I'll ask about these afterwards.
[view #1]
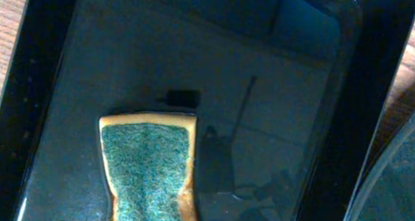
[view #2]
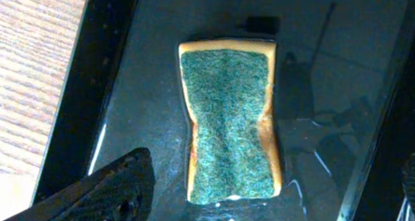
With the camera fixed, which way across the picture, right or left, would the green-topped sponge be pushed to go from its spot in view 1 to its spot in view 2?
Right.
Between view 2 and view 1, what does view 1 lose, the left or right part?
Left.
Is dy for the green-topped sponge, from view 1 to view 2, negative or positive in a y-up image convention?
Positive.
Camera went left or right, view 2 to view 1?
Right.
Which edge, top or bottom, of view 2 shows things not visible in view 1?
Bottom.
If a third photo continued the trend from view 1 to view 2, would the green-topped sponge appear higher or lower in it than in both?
Higher.
